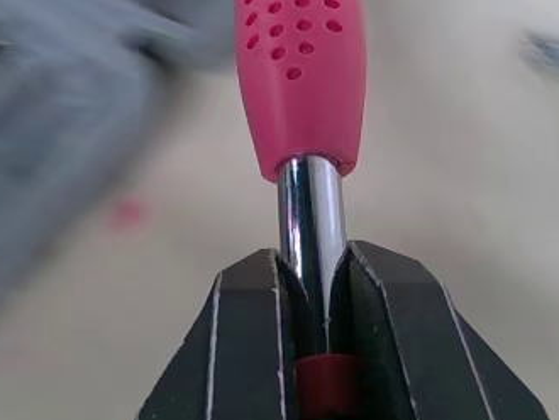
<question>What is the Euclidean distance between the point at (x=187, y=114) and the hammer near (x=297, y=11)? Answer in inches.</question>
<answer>2.9 inches</answer>
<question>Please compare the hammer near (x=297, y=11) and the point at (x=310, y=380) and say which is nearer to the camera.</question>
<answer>the point at (x=310, y=380)</answer>
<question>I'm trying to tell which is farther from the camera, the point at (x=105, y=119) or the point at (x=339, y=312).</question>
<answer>the point at (x=105, y=119)</answer>
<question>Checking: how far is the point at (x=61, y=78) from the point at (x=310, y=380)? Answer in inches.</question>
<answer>4.5 inches</answer>
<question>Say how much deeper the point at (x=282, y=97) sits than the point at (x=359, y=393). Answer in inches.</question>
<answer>0.9 inches</answer>
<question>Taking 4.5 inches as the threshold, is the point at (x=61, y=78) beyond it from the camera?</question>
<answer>yes</answer>
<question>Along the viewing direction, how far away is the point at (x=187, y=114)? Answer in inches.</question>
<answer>6.7 inches</answer>
